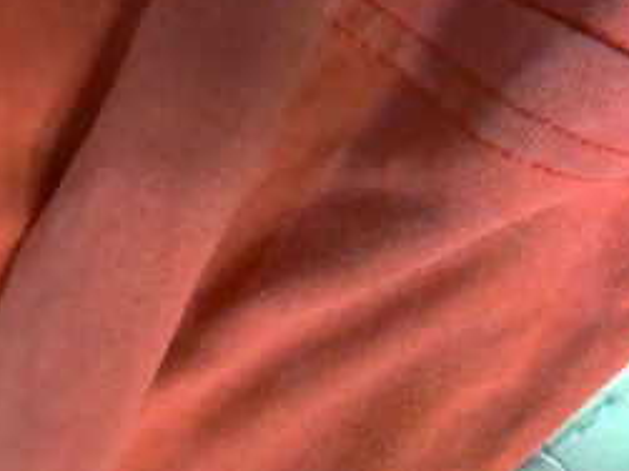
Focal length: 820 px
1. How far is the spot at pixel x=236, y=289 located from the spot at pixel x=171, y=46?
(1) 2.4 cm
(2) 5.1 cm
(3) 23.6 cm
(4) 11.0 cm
2
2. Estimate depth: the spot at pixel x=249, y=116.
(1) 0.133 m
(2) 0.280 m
1
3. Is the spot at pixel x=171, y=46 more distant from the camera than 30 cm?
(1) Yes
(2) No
2
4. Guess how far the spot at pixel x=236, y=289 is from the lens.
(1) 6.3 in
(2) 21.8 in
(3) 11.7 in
1
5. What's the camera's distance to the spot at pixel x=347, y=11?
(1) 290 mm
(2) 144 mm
2
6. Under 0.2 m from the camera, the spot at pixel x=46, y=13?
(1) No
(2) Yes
2
